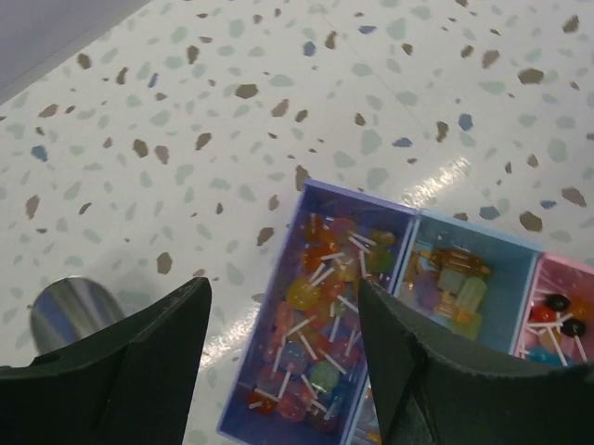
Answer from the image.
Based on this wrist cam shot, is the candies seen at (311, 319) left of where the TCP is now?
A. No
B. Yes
A
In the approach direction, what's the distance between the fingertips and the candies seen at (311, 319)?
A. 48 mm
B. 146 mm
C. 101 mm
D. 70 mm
A
